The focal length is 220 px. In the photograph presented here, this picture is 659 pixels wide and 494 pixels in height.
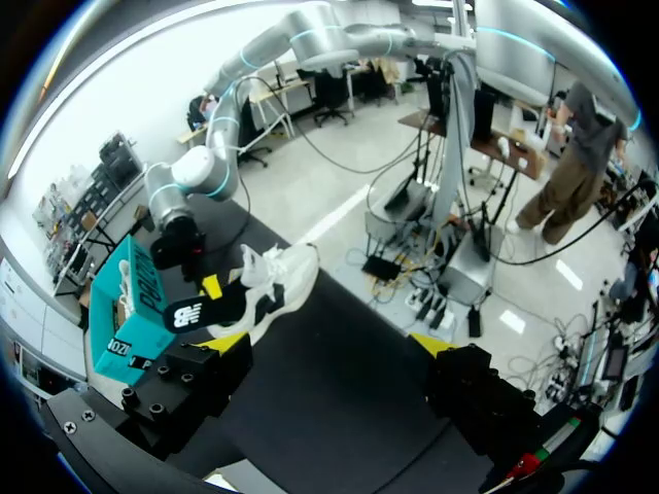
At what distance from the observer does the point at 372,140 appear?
242.5 centimetres

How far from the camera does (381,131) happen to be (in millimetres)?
2574

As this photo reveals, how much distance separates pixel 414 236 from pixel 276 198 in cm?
133.3

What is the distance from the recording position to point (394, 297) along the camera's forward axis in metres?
1.081

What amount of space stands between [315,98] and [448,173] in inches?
110.43

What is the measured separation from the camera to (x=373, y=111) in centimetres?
311.2

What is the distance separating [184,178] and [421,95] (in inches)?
208.77

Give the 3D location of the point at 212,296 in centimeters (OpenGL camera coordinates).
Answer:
(-20.9, -7.9, -34.2)

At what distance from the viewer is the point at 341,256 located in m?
1.456

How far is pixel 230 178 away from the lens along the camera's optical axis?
47.1 cm

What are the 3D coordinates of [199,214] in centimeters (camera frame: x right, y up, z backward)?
(-52.0, 15.1, -74.5)

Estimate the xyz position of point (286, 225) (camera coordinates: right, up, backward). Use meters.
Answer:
(-0.350, 0.217, -1.731)

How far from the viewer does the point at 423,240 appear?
120.7 centimetres

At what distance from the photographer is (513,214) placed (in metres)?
1.408

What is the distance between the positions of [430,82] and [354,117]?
2.620 metres

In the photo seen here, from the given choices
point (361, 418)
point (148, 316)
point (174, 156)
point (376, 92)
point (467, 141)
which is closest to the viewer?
point (361, 418)

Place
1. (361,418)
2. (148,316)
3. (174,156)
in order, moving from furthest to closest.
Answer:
(174,156) → (148,316) → (361,418)

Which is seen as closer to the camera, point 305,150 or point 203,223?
point 203,223

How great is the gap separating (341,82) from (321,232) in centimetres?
220.2

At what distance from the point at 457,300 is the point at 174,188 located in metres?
1.262

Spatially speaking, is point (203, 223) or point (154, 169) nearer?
point (154, 169)

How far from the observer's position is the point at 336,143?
8.156 ft

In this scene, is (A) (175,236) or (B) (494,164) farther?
(B) (494,164)
